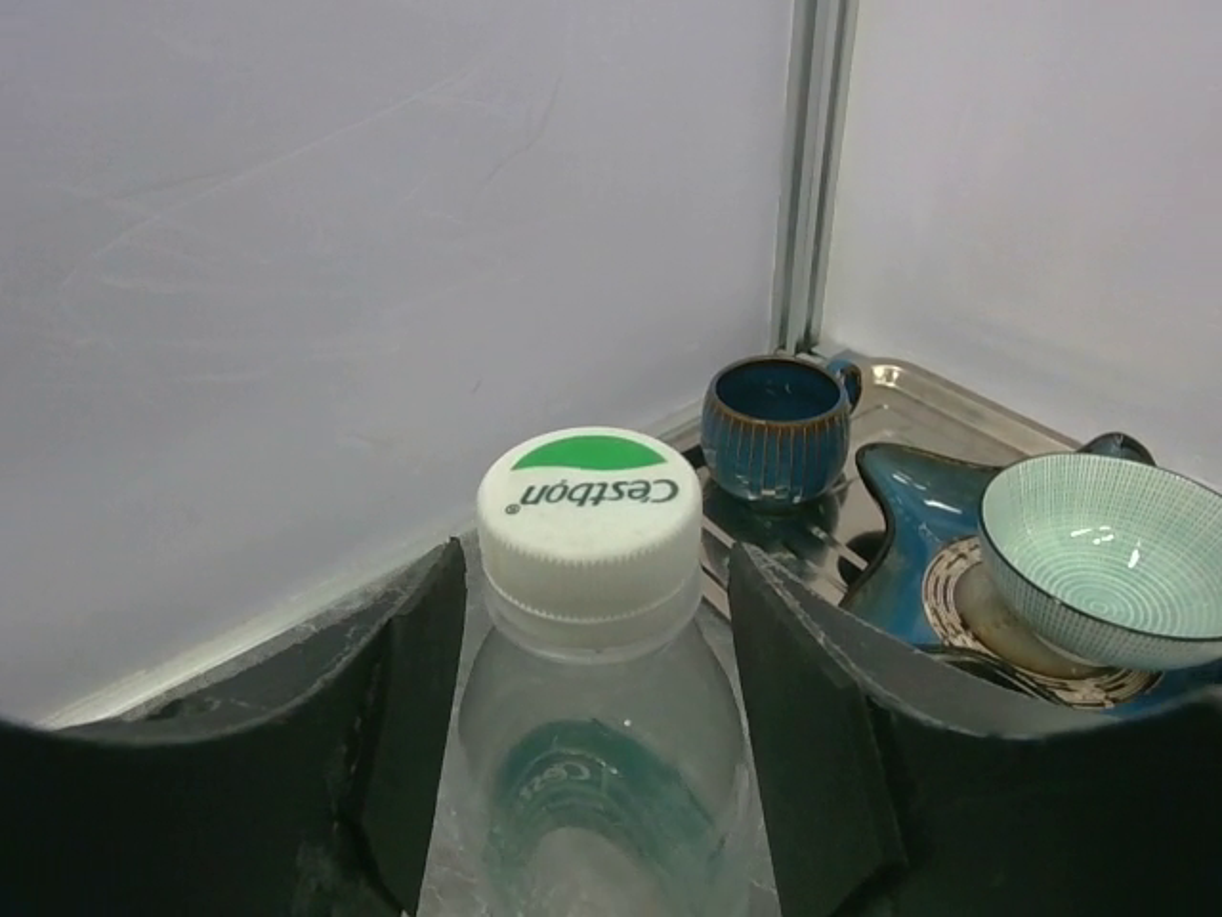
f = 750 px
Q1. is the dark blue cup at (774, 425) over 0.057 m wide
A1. Yes.

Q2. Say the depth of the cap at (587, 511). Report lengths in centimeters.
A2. Approximately 13.5 cm.

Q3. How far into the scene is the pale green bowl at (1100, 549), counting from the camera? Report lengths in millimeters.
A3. Approximately 330 mm.

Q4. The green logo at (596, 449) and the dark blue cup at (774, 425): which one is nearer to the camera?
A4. The green logo.

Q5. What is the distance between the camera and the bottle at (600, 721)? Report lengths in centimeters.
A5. Approximately 14.2 cm.

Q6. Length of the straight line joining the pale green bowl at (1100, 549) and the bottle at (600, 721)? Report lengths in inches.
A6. Approximately 11.5 in.

